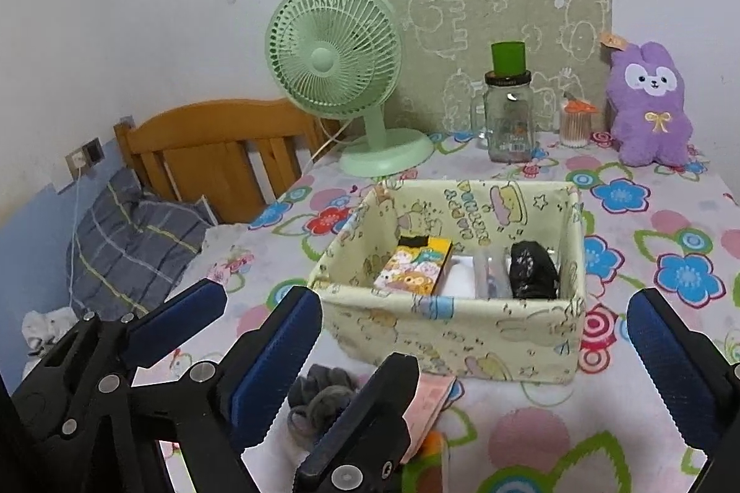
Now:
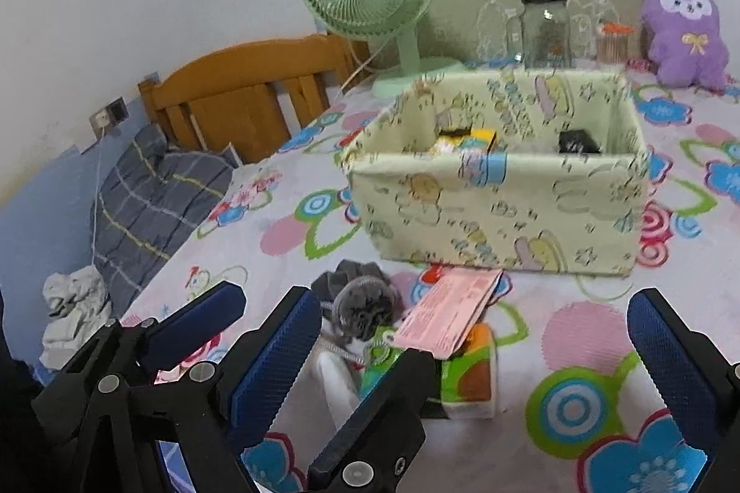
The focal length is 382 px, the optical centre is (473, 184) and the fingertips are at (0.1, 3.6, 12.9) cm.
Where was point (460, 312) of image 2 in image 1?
[417, 421]
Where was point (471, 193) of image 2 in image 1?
[424, 323]
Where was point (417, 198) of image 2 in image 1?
[377, 322]
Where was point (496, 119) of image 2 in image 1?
[453, 224]
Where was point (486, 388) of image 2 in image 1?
[438, 488]
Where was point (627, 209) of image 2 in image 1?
[564, 340]
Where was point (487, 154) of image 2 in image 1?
[436, 296]
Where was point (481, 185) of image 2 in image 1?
[432, 319]
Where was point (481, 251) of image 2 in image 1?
[436, 363]
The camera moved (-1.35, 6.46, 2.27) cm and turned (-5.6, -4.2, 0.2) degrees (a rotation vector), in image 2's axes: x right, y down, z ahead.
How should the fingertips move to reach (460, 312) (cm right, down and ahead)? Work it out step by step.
Same point in image 1: (417, 421)
Lens distortion: too large to triangulate
Depth by eye ≈ 21.9 cm
Right of the camera ≈ -0.8 cm
Down from the camera ≈ 7.7 cm
Offset = (right, down, depth) - fingertips = (-0.8, 7.7, 21.9) - (0.1, 3.6, 12.9) = (-0.9, 4.1, 9.0) cm
Between the fingers? no
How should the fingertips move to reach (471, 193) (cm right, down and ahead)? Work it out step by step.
Same point in image 1: (424, 323)
Lens distortion: too large to triangulate
Depth by eye ≈ 23.2 cm
Right of the camera = (x - centre x) × depth / focal length = (471 - 473) × 23.2 / 382 = -0.1 cm
Down from the camera = (y - centre y) × depth / focal length = (193 - 184) × 23.2 / 382 = 0.5 cm
Offset = (right, down, depth) - fingertips = (-0.1, 0.5, 23.2) - (0.1, 3.6, 12.9) = (-0.2, -3.1, 10.3) cm
Between the fingers? no
